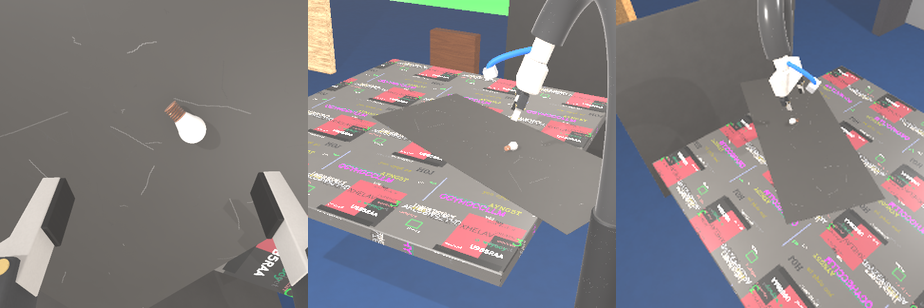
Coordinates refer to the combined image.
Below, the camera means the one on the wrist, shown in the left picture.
The bulb at <187, 124> sits 17.1 centimetres from the camera.
The difference in camera distance, the spot at pixel <129, 179> minus the spot at pixel <304, 85>, is 5.9 centimetres.
Seen from the camera, the spot at pixel <234, 46> lies at a depth of 16.0 centimetres.
Measured point to point, the spot at pixel <185, 176> and the bulb at <187, 124> are 5.9 centimetres apart.
The estimated depth of the spot at pixel <185, 176> from the camera is 21.2 centimetres.
The spot at pixel <203, 172> lies at roughly 20.7 centimetres from the camera.
The distance between the lens and the spot at pixel <140, 131> is 19.9 centimetres.
